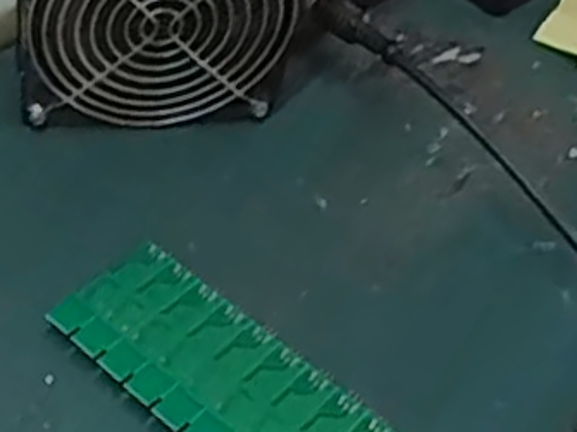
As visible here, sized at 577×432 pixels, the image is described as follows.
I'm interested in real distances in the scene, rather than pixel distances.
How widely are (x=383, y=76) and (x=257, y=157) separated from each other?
0.084 m

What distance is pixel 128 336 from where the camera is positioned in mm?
380

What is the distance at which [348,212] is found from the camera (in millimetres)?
463

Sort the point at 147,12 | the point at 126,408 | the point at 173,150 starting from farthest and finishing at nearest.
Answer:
1. the point at 173,150
2. the point at 147,12
3. the point at 126,408

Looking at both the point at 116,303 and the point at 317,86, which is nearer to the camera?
the point at 116,303

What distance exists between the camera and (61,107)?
448mm

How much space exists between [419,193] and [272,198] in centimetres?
6.8

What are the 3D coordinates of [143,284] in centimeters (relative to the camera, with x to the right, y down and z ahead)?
(-5.8, 2.8, 40.1)

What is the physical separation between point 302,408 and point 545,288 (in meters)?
0.134

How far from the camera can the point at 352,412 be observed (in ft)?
1.273

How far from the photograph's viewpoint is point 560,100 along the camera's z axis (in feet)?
1.766

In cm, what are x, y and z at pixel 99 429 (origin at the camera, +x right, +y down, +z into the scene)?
(-7.0, 7.9, 36.4)

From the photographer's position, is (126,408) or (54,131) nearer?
(126,408)

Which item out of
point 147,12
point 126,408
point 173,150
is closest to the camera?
point 126,408

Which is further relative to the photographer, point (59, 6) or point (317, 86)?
point (317, 86)

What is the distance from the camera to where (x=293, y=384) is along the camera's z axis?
0.388 meters

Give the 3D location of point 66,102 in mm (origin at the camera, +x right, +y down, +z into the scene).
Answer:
(-100, -52, 444)

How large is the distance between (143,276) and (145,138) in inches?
3.32

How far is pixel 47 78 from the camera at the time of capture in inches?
16.86

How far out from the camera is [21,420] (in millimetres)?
360

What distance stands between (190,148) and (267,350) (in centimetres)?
11.5

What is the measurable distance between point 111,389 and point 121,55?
147 millimetres

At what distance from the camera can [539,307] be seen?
1.485 ft
